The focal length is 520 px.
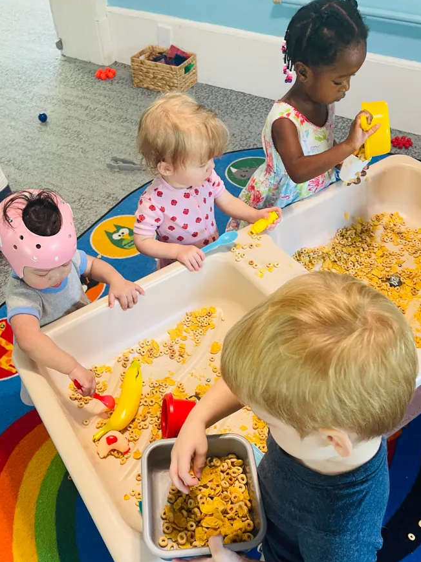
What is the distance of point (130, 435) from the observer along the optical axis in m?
0.95

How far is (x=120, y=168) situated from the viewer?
2.10m

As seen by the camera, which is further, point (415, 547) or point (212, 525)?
point (415, 547)

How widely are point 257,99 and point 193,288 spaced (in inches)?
64.7

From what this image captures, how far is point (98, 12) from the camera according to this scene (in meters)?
2.63

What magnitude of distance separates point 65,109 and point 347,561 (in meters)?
2.39

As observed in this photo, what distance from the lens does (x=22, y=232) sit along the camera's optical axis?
0.84 m

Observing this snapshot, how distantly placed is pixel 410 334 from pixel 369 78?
1961 mm

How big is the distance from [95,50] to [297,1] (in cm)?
117

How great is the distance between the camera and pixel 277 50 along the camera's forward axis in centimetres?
233

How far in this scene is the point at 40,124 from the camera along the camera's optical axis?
240 cm

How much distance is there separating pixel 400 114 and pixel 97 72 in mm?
1511

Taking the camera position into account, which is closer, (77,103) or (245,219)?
(245,219)

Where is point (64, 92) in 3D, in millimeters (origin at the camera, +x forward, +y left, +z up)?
(2610, 739, 952)

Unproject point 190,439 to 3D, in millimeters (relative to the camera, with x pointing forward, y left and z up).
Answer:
(721, 28, -223)

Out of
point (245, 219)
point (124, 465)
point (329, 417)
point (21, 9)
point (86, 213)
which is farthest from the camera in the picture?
point (21, 9)

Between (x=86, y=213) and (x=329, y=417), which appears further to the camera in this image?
(x=86, y=213)

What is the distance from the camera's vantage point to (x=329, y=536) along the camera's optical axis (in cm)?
57

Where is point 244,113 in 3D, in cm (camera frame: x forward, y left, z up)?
(238, -15, 76)

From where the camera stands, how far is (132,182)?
2.02 meters

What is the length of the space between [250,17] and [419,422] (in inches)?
74.0

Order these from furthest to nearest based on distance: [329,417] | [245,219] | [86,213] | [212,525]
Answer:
1. [86,213]
2. [245,219]
3. [212,525]
4. [329,417]

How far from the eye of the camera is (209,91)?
2.54 m
